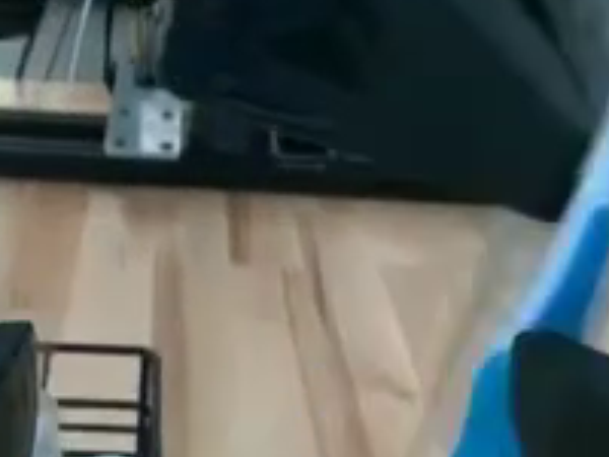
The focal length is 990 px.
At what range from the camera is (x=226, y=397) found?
20.05 inches

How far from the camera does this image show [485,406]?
0.122 m

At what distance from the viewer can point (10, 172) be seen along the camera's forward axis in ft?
2.315

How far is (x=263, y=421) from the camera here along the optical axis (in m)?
0.496

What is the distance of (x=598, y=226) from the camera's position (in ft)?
0.383

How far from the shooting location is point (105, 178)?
0.708 m

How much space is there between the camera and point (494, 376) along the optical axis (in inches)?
4.79

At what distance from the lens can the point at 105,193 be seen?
2.289 feet

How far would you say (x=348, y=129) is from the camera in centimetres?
16.7
